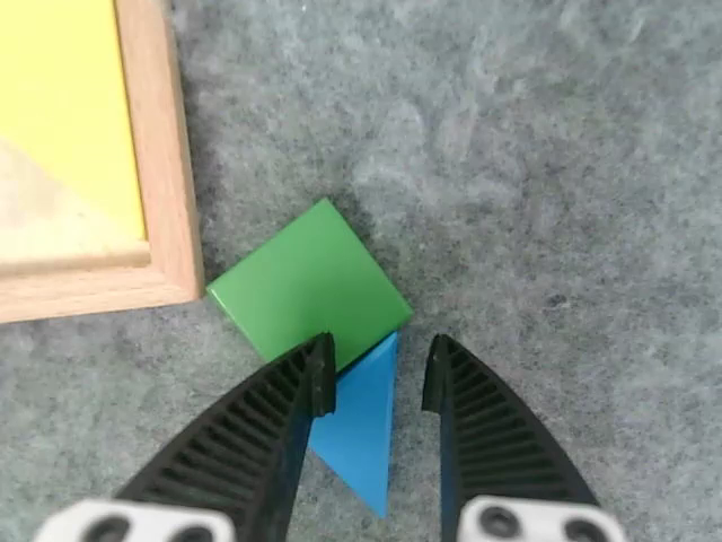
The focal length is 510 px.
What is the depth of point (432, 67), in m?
0.125
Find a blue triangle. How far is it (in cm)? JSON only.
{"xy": [352, 437], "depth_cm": 12.5}
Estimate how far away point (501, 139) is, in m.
0.128
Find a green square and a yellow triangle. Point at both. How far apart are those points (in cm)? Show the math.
Green square: at (311, 281), depth ≈ 12.0 cm
Yellow triangle: at (63, 104), depth ≈ 11.1 cm
Gap across the image ≈ 6.5 cm
Depth gap = 12.0 − 11.1 = 0.9 cm
Total distance = √(gap across the image² + depth gap²) = √(6.5² + 0.9²) = 6.6 cm
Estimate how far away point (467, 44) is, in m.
0.125
